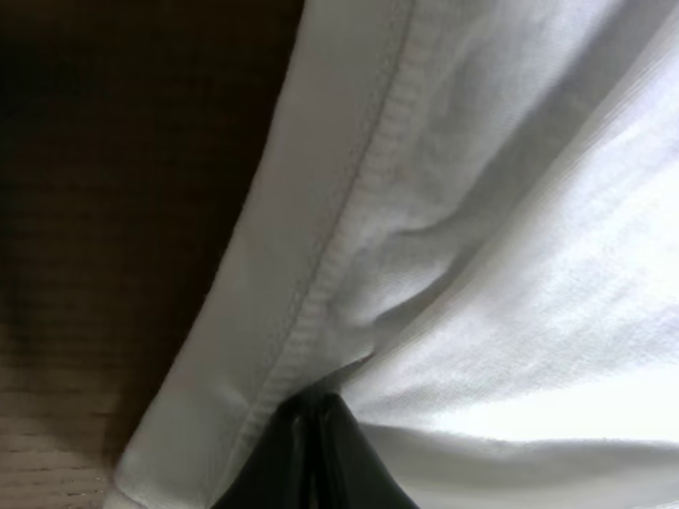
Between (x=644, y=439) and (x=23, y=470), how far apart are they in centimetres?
14.3

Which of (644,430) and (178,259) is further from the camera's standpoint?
(644,430)

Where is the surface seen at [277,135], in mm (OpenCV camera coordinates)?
(-10, -19, 73)

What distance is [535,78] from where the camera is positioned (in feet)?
0.255

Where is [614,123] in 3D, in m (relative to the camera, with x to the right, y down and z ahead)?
(0.048, -0.023, 0.083)

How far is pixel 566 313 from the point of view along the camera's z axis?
97 millimetres

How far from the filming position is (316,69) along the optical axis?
71 mm

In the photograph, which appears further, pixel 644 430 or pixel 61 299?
pixel 644 430

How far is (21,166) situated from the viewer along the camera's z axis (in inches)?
2.66

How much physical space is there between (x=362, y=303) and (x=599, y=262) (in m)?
0.049

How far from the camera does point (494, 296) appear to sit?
92 millimetres

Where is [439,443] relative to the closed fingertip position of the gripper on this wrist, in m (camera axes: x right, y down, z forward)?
(0.029, 0.009, 0.011)

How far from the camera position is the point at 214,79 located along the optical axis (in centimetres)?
7.0

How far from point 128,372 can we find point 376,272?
0.166 feet

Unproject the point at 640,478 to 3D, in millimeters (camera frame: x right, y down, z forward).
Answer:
(80, 60, 126)

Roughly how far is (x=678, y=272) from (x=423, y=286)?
2.20 inches

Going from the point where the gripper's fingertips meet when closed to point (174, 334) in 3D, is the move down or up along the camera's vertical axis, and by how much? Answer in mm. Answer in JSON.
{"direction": "up", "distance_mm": 19}

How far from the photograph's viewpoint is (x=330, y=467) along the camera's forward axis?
6.6cm

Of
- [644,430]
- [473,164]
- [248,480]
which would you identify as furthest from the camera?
[644,430]

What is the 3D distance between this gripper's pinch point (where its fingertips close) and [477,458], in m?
0.045

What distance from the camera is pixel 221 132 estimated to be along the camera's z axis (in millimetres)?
73

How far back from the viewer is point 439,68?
0.074 metres

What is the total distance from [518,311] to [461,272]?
1.6 centimetres

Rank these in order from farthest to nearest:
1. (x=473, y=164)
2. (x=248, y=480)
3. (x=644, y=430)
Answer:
1. (x=644, y=430)
2. (x=473, y=164)
3. (x=248, y=480)

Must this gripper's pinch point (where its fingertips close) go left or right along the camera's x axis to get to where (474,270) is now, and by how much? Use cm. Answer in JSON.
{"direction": "right", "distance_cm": 3.2}

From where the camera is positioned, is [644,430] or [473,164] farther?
[644,430]

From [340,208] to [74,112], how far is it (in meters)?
0.044
